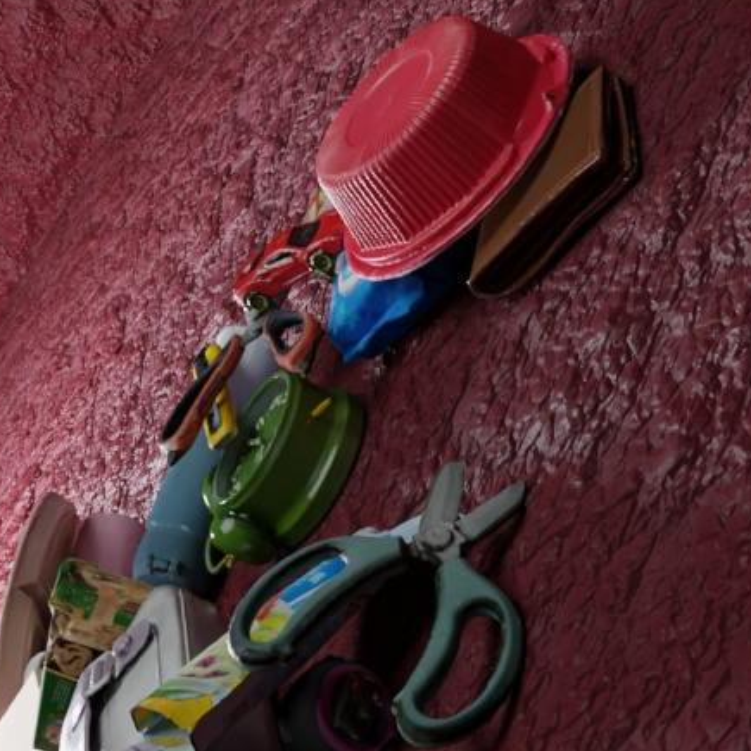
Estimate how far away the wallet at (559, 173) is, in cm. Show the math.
Opposite edges: (624, 82), (479, 296)
Physical size across the view ≈ 14.9 cm
Size in the image = √((624 − 479)² + (296 − 82)²) = 258 px
Focal length ≈ 1580 px
Depth = focal length × physical size ÷ size in the image = 1580 × 14.9 ÷ 258 = 91.2 cm
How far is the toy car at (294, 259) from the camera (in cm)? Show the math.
Opposite edges: (232, 289), (344, 234)
Physical size across the view ≈ 8.6 cm
Size in the image = √((344 − 232)² + (289 − 234)²) = 125 px
Depth = focal length × physical size ÷ size in the image = 1580 × 8.6 ÷ 125 = 108.7 cm
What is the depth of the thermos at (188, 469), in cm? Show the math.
Opposite edges: (250, 322), (181, 588)
Physical size across the view ≈ 20.8 cm
Size in the image = √((250 − 181)² + (588 − 322)²) = 275 px
Depth = focal length × physical size ÷ size in the image = 1580 × 20.8 ÷ 275 = 119.5 cm
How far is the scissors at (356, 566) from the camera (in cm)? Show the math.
Opposite edges: (229, 626), (524, 626)
Physical size across the view ≈ 14.4 cm
Size in the image = 524 − 229 = 295 px
Depth = focal length × physical size ÷ size in the image = 1580 × 14.4 ÷ 295 = 77.1 cm
